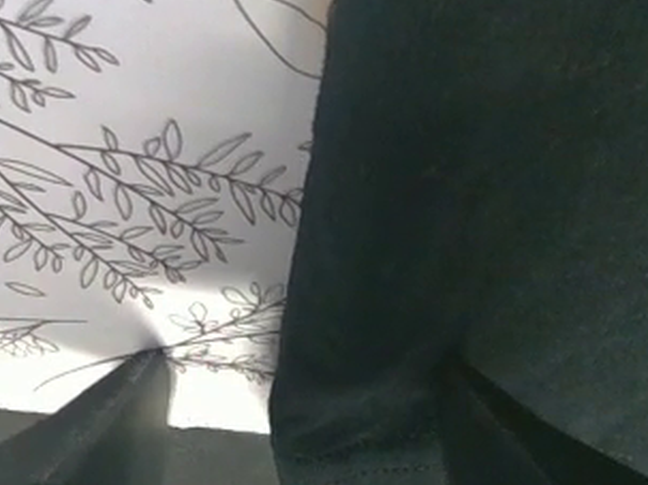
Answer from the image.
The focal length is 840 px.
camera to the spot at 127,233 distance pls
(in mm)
About 118 millimeters.

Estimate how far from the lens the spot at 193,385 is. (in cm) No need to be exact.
Close to 16 centimeters.

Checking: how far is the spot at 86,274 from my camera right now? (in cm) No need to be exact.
Around 13 centimeters.

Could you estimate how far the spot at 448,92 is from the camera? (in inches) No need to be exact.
Approximately 4 inches.

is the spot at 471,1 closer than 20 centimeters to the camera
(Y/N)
Y.

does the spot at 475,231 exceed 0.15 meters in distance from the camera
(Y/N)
N.

